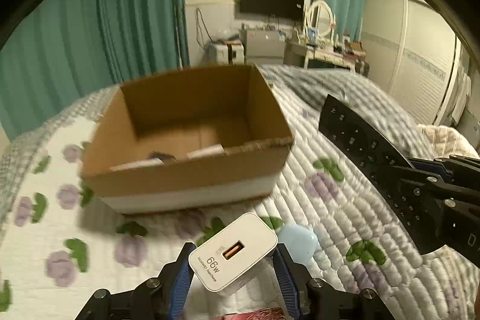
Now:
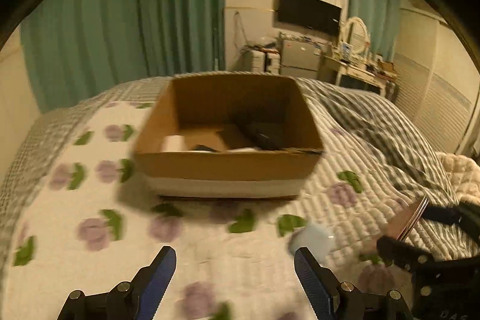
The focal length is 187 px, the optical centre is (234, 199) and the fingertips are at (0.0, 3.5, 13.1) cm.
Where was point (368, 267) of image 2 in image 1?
[357, 267]
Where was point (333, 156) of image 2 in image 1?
[306, 142]
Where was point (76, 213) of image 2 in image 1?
[41, 248]
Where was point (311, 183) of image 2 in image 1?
[284, 177]
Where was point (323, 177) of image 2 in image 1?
[297, 168]
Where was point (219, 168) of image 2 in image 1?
[176, 176]
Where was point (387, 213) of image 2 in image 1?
[374, 204]
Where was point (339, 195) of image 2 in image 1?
[318, 186]
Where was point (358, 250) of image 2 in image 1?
[344, 249]
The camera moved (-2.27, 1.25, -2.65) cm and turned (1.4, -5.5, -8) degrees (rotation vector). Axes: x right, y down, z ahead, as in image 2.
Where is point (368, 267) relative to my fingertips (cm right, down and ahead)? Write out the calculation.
Match in image 1: (357, 267)
Lens distortion: large, but it mostly cancels out here
Without the rotation = (357, 267) rotated by (-1.4, 5.5, 8) degrees = (374, 296)
Shift in y = 296 − 267 = 29 px
Pixels from centre = 296 − 199 = 97 px
Depth = (focal length × move down − pixels from centre × move ahead) ÷ shift = (187 × 1.25 − 97 × (-2.65)) ÷ 29 = (233.75 − (-257.05)) ÷ 29 = 490.8 ÷ 29 = 16.9 cm
Right of the camera ≈ 16.0 cm
Down from the camera ≈ 8.0 cm
Offset = (right, down, depth) − fingertips = (16.0, 8.0, 16.9) − (0.0, 3.5, 13.1) = (16.0, 4.5, 3.8) cm
Would closing now pinch that exact spot? no
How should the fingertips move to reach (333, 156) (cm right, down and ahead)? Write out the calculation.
Match in image 1: (306, 142)
Lens distortion: too large to triangulate
Depth ≈ 28.7 cm
Right of the camera ≈ 17.4 cm
Down from the camera ≈ -7.6 cm
Offset = (right, down, depth) − fingertips = (17.4, -7.6, 28.7) − (0.0, 3.5, 13.1) = (17.4, -11.1, 15.6) cm
Would closing now pinch that exact spot? no
